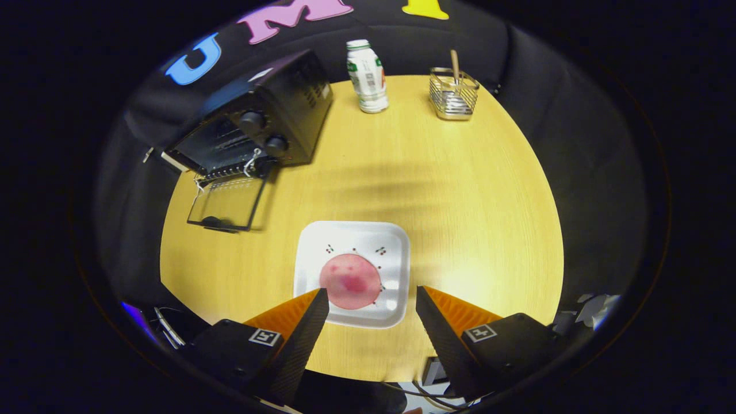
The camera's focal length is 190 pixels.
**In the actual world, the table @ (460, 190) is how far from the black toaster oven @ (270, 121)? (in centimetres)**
I'd say 29.0 cm.

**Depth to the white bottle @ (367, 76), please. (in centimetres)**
Looks like 23.2 cm.

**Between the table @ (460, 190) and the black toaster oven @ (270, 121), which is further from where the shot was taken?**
I'd go with the table.

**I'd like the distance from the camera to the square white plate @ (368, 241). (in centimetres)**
Approximately 25.2 cm.

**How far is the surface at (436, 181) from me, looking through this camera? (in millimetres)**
The camera is 262 mm from the surface at (436, 181).

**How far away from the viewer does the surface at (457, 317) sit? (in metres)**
I'd estimate 0.089 m.

